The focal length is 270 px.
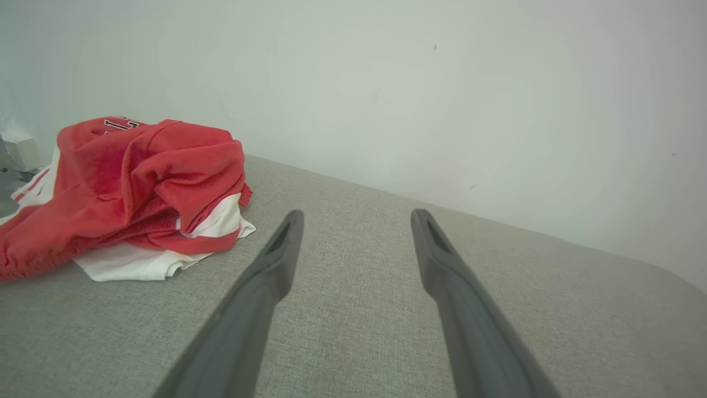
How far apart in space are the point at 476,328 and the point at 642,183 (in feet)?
2.591

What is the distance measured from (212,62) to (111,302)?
52.7 centimetres

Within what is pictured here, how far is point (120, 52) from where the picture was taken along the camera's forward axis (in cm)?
55.4

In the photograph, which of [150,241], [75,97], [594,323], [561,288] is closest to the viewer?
[150,241]

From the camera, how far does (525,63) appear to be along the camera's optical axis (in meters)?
0.492

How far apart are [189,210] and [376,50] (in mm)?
456

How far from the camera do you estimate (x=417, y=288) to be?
27.3cm

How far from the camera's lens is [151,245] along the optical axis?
233 millimetres

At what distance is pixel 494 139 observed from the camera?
22.00 inches

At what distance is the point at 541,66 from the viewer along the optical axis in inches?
19.29

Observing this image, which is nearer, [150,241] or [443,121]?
[150,241]

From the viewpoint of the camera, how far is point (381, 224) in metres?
0.360

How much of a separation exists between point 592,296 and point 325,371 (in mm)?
359

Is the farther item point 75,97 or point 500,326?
point 75,97

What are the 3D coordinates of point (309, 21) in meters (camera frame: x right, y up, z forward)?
(-0.086, 0.358, 0.499)

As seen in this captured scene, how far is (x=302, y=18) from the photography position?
0.498 meters

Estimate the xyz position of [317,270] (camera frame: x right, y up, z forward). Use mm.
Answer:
(-37, -59, 265)

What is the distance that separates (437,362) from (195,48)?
2.250 feet

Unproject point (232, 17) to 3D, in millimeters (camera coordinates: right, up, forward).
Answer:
(-237, 376, 508)

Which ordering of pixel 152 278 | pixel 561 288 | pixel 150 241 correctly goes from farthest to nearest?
pixel 561 288, pixel 150 241, pixel 152 278

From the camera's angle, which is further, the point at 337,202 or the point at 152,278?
the point at 337,202

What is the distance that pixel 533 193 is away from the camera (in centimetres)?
60.1

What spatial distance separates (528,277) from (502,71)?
392mm
